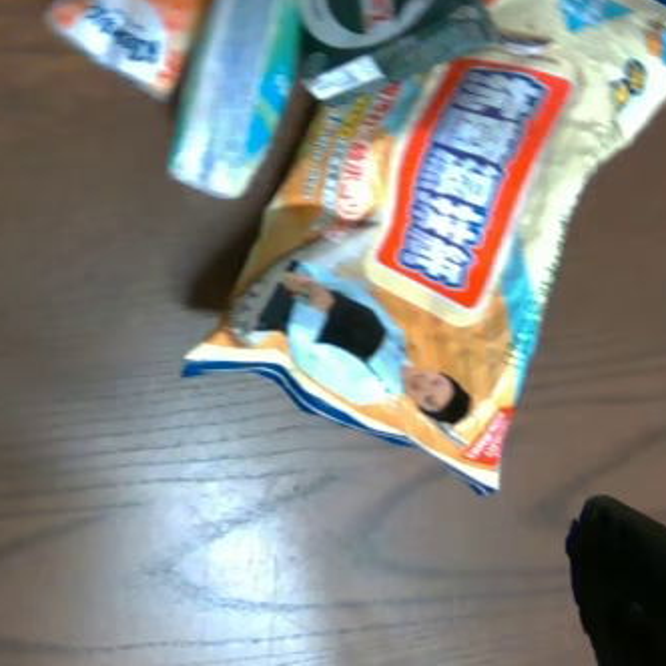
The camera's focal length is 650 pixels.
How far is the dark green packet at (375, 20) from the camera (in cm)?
21.4
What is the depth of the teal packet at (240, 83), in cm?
22.3
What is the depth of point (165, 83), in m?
0.238
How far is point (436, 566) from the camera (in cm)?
32.3
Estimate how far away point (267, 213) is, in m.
0.267
